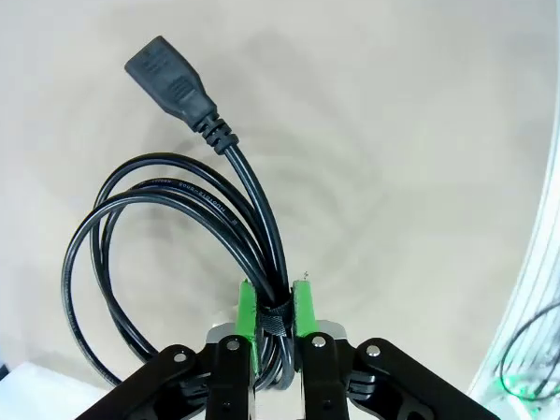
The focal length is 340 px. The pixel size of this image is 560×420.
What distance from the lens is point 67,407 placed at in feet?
0.867

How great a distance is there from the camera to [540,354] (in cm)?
43.9

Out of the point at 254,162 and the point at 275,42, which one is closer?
the point at 275,42

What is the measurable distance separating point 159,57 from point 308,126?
10.3cm

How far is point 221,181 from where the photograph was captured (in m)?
0.157

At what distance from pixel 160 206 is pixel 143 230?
26 mm

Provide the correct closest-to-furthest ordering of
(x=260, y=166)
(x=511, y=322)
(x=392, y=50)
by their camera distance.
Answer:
(x=392, y=50), (x=260, y=166), (x=511, y=322)

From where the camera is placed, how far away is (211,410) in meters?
0.077

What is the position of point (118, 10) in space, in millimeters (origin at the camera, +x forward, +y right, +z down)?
(178, -106, -132)

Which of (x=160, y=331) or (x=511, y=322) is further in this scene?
(x=511, y=322)

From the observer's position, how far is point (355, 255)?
0.231 metres

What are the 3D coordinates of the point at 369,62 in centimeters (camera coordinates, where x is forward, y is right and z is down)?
(18.4, 5.3, -8.8)

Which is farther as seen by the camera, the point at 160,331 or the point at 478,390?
the point at 478,390

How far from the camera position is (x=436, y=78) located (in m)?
0.184

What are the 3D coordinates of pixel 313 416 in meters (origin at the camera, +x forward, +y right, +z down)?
(0.075, 0.009, 0.053)

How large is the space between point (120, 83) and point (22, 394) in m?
0.344

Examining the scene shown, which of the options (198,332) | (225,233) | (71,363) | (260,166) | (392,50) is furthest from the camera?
(71,363)

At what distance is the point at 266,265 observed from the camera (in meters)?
0.150

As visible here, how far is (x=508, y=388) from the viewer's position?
0.442 meters

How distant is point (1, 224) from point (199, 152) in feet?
0.743

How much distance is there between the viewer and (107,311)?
10.59 inches

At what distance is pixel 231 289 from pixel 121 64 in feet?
0.589

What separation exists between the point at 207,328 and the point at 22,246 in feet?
0.637
